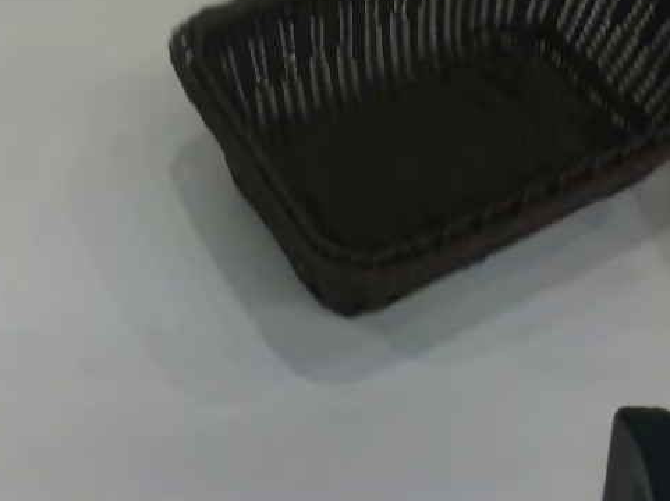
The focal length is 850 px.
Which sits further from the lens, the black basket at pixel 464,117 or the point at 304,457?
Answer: The black basket at pixel 464,117.
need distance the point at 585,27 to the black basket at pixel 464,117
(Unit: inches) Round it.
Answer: 4 in.
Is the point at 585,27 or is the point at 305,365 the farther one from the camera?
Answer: The point at 585,27.
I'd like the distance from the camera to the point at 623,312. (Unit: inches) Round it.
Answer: 19 in.
